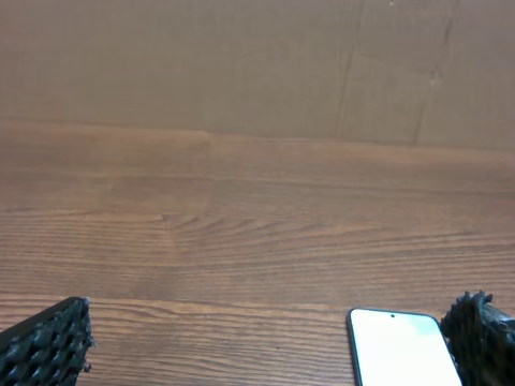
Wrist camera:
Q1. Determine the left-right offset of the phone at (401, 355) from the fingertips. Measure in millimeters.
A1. 110 to the right

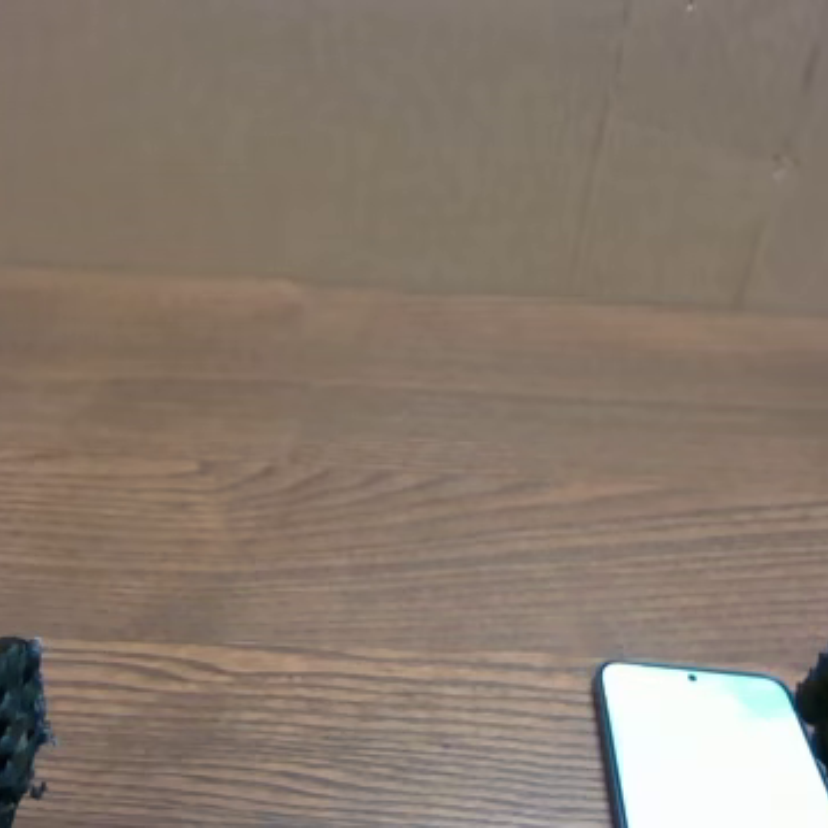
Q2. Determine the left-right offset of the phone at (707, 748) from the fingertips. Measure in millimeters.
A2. 110 to the right

